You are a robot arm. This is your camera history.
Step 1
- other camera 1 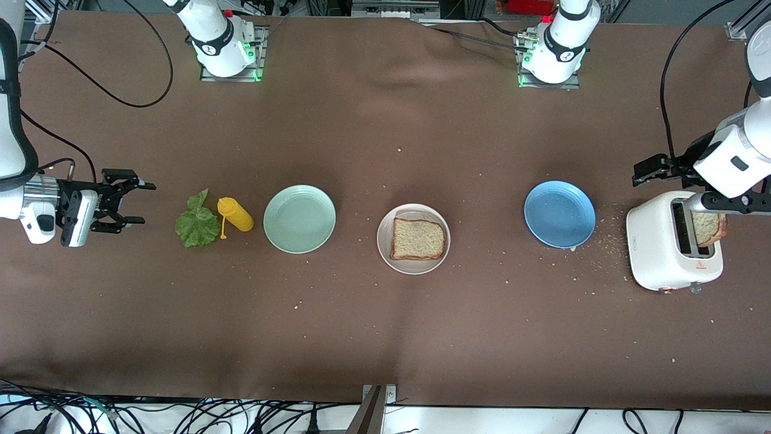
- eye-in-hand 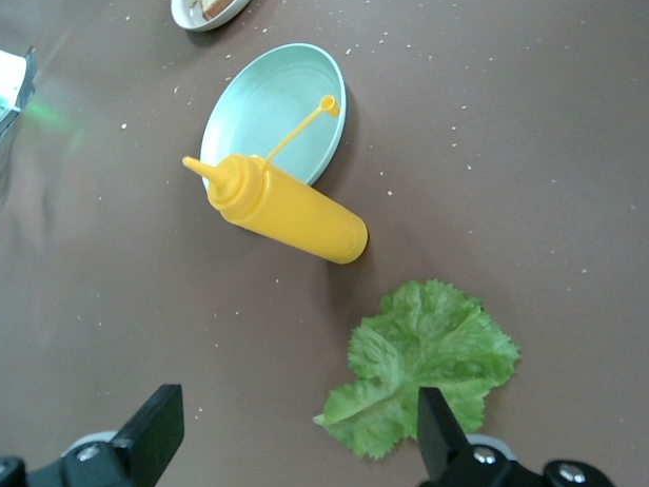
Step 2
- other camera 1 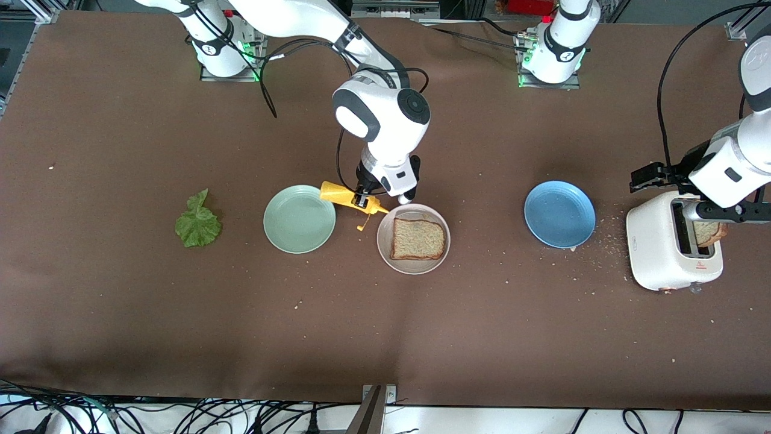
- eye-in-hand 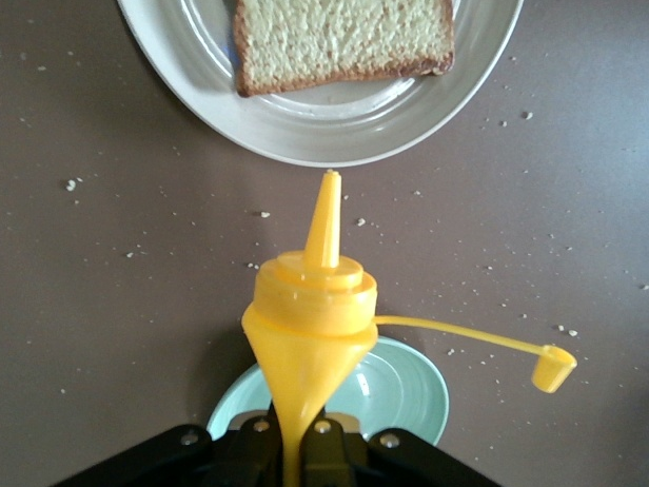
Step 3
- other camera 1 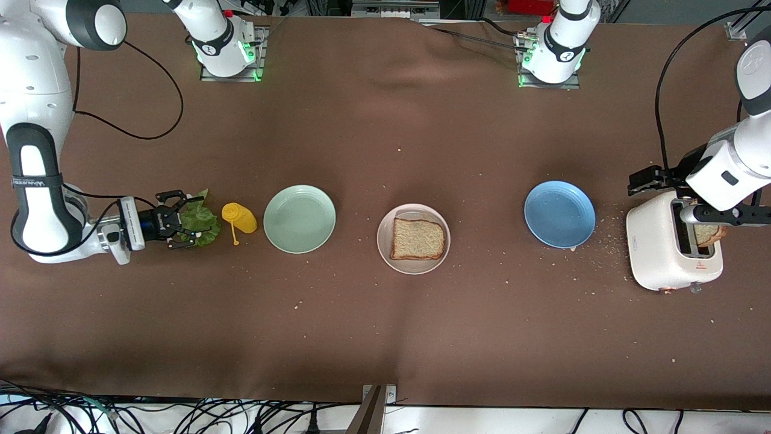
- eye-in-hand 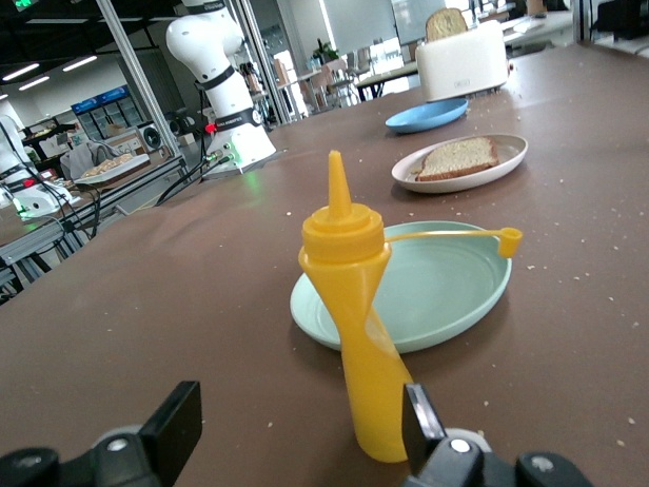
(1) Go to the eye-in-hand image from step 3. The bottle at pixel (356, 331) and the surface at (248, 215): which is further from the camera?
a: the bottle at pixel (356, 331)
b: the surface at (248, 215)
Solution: b
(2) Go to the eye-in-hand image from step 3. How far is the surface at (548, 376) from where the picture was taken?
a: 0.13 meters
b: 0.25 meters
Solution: b
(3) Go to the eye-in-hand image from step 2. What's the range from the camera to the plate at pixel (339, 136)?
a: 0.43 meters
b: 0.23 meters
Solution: b
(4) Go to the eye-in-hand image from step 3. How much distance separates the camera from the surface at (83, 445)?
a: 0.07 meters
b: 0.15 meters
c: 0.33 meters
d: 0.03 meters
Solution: c
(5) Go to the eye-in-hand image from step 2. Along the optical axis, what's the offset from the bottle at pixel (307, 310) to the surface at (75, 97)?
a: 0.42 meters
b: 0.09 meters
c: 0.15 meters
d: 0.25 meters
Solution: b
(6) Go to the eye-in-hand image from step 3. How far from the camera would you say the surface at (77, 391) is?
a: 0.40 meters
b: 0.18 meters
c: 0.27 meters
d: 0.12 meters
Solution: a
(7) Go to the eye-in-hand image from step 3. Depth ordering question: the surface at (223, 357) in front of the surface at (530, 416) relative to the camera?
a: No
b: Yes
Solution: a
